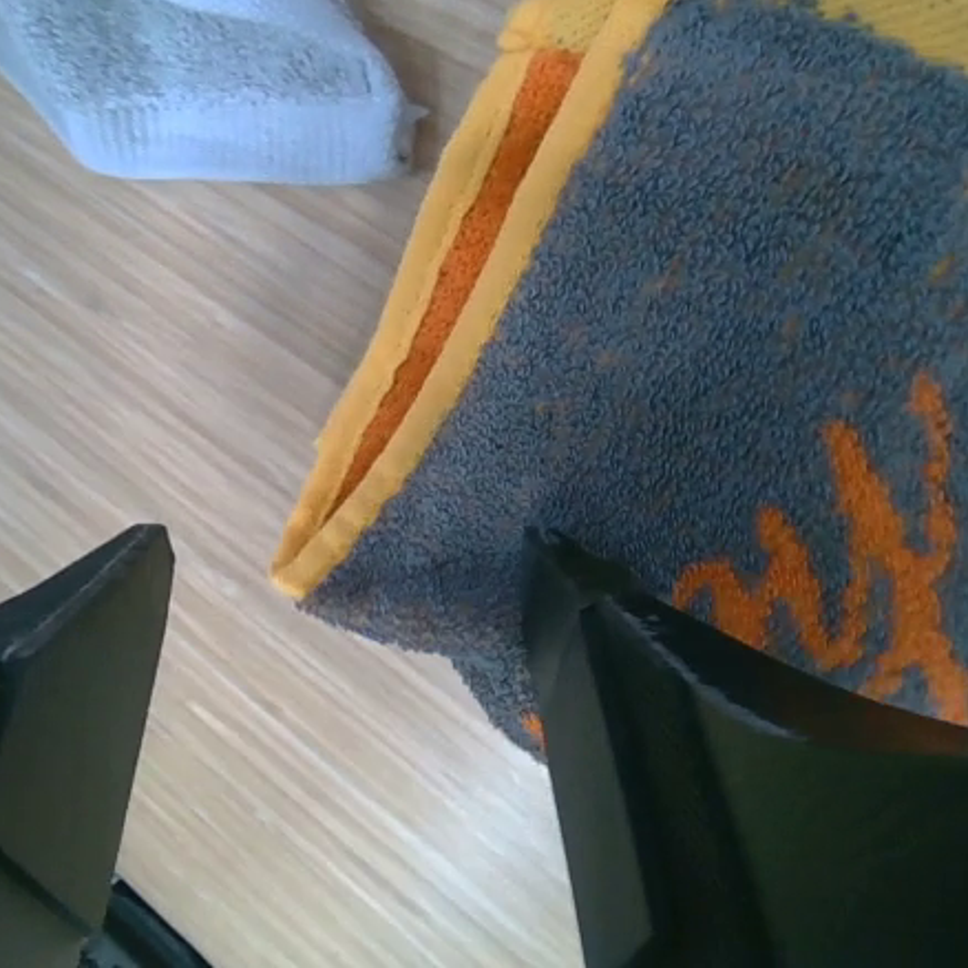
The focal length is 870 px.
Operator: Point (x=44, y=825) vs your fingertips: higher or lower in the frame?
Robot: lower
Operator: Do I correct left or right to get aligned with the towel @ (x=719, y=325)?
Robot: right
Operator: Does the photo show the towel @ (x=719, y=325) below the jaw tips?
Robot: no
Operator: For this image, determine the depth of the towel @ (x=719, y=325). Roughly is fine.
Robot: 12 cm
